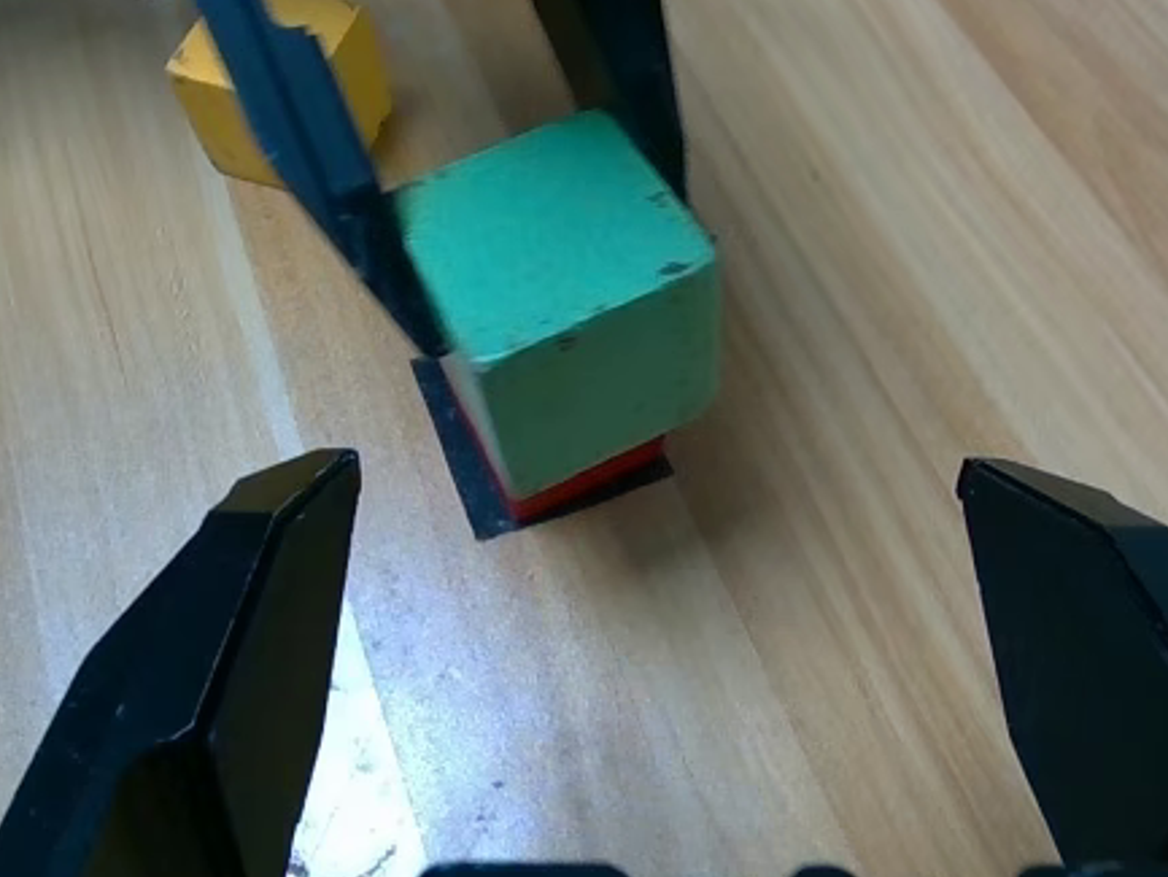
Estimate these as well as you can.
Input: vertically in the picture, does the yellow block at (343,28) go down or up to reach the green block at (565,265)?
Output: down
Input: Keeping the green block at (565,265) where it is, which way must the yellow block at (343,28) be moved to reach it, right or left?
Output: right
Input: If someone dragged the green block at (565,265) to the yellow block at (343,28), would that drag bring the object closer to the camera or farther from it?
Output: farther
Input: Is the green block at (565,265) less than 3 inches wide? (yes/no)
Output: Yes
